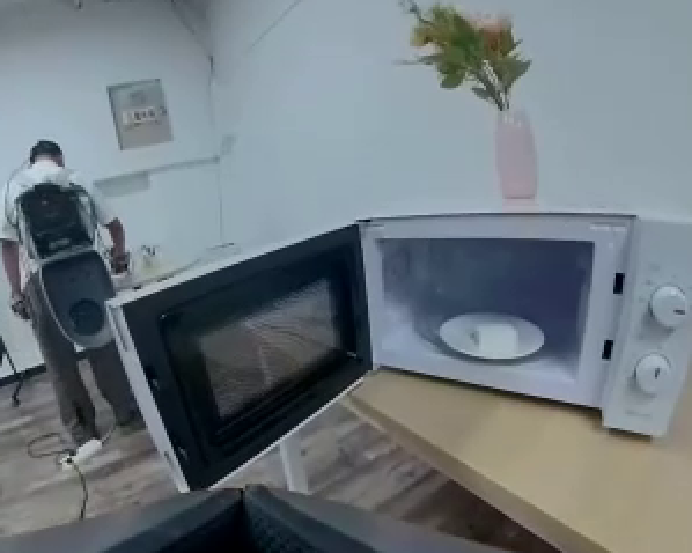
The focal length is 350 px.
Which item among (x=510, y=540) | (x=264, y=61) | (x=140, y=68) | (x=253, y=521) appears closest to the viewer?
(x=253, y=521)

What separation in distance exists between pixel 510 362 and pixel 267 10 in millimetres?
2398

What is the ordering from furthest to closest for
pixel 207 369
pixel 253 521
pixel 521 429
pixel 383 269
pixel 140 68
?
pixel 140 68, pixel 383 269, pixel 521 429, pixel 207 369, pixel 253 521

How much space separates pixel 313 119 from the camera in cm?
190.4

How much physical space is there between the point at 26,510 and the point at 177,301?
5.359ft

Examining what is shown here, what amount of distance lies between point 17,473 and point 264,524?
6.771ft

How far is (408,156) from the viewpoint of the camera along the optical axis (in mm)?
1510

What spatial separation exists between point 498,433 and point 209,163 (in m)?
3.166

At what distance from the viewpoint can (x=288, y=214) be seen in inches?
91.55

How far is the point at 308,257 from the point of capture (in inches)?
16.92

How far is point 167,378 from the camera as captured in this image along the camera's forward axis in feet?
0.940

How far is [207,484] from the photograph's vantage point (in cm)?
32.1

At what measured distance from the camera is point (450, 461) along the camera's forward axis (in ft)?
1.279

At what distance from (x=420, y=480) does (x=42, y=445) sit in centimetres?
191.0

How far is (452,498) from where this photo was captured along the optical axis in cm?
107.5

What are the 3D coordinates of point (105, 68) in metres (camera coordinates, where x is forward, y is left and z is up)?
(2.341, 1.917, 1.881)

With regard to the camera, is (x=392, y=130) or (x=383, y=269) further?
(x=392, y=130)

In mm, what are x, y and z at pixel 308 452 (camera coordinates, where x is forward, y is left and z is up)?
(1336, 128, -722)

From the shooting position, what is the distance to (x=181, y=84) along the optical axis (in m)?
2.755

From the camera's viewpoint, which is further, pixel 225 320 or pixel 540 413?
pixel 540 413

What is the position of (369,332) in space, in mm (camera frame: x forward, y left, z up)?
(541, -37, -84)

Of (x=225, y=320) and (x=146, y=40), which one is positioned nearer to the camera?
(x=225, y=320)

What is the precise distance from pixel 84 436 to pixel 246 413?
1671mm
